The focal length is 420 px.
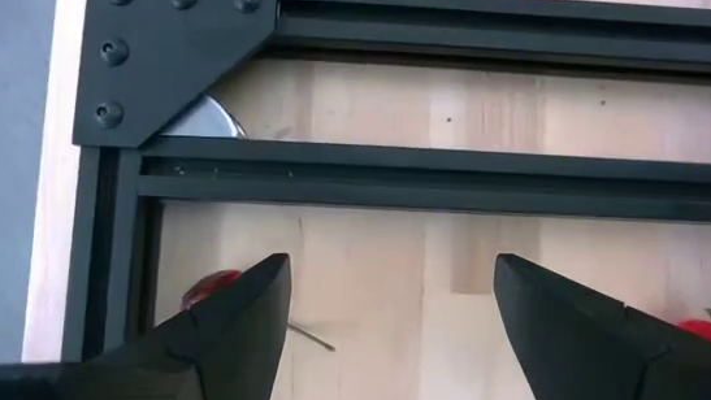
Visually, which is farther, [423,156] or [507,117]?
[507,117]

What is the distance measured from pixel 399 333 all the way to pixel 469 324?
26mm

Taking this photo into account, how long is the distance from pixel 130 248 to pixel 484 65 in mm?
138

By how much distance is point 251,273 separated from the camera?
3.63 inches

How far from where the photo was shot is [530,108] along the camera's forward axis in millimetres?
159

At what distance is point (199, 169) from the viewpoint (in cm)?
14.2

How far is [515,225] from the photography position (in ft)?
0.515

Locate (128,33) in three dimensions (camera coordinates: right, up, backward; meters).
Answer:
(-0.073, 0.053, -0.136)

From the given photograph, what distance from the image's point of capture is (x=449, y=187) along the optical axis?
0.139 metres

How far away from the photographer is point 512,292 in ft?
0.318

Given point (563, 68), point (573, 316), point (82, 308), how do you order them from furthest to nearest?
point (563, 68) → point (82, 308) → point (573, 316)

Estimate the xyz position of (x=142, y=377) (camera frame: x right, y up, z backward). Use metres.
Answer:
(-0.022, -0.019, -0.045)

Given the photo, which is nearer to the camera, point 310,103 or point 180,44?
point 180,44

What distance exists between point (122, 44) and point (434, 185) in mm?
109

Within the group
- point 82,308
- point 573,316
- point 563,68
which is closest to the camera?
point 573,316

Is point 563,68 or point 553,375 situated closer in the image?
point 553,375

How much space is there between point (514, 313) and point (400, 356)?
0.221 feet

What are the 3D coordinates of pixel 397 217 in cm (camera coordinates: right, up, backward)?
(1.5, -0.6, -15.6)

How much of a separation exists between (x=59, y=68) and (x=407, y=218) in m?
0.140

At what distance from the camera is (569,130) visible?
159 mm

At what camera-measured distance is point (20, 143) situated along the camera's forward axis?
0.512 feet

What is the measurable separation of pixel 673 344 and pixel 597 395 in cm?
1.5

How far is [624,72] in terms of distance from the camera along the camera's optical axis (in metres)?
0.156
